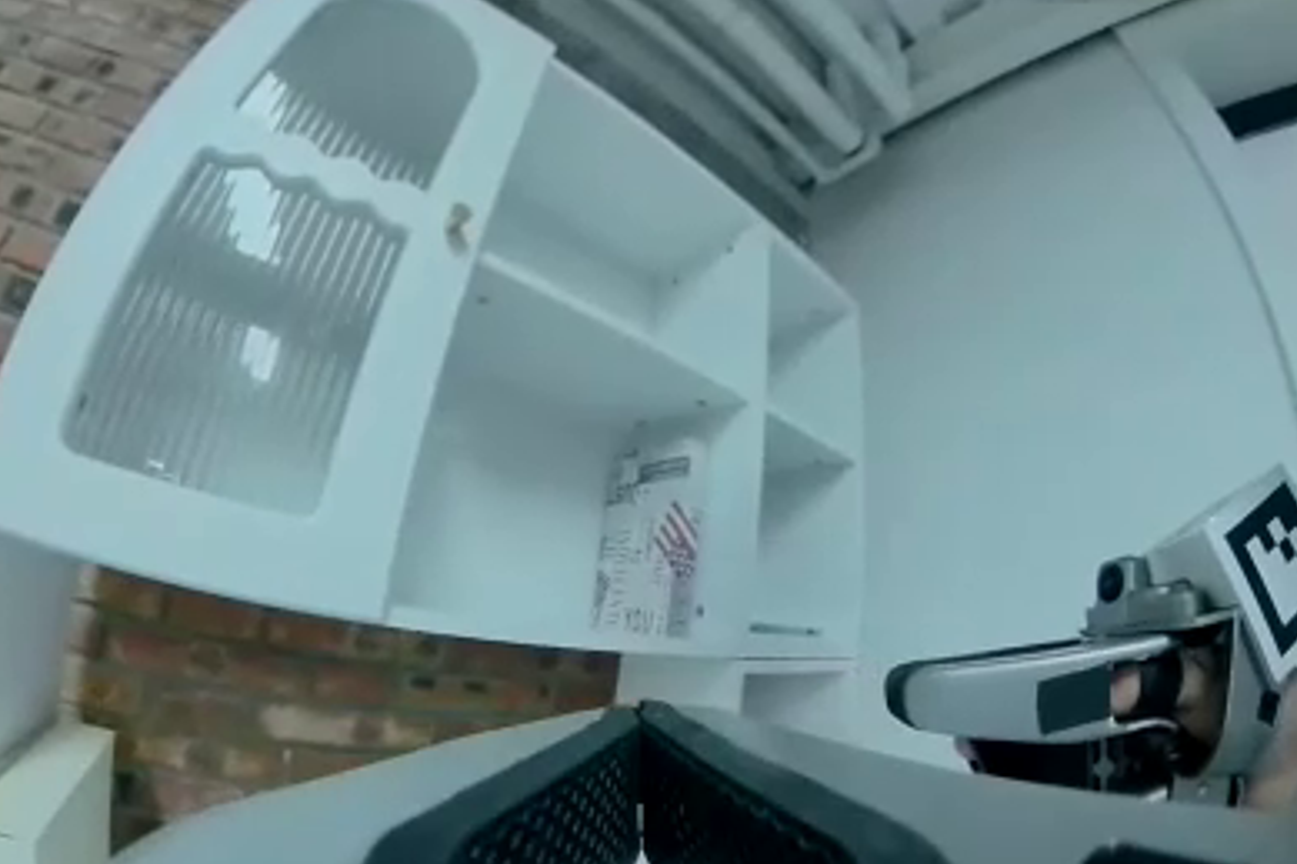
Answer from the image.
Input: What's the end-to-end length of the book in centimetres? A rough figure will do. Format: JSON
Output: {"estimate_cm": 26}
